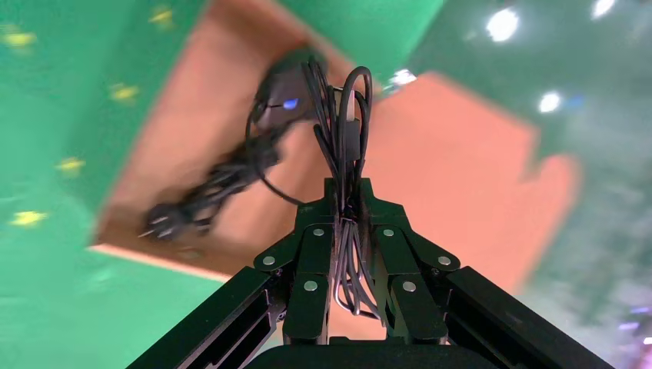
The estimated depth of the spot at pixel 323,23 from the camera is 31 centimeters.
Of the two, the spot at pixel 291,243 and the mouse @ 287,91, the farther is the mouse @ 287,91.
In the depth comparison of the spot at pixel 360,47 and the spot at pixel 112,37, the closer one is the spot at pixel 112,37.
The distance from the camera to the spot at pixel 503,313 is 8 centimeters.
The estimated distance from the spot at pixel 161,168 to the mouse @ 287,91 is 13 centimeters.
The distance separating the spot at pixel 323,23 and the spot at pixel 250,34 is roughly 7 centimeters.
